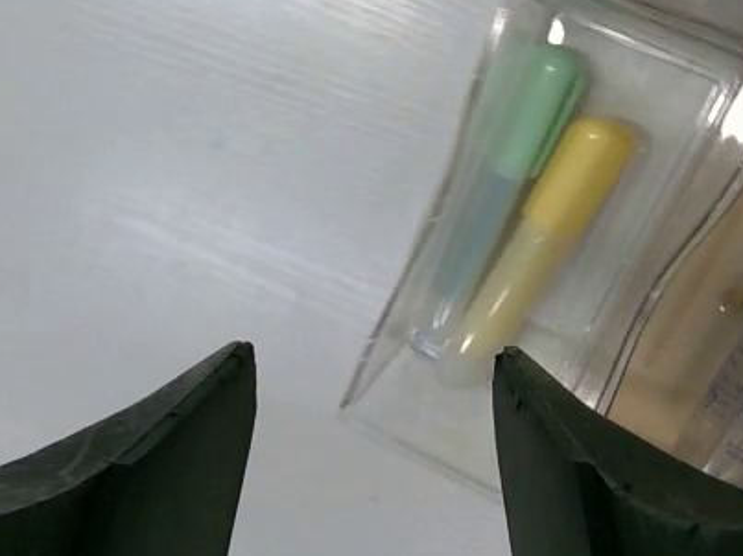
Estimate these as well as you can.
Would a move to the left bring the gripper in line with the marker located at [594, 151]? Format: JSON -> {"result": false}
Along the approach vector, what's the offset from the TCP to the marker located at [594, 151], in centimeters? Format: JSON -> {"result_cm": 11.0}
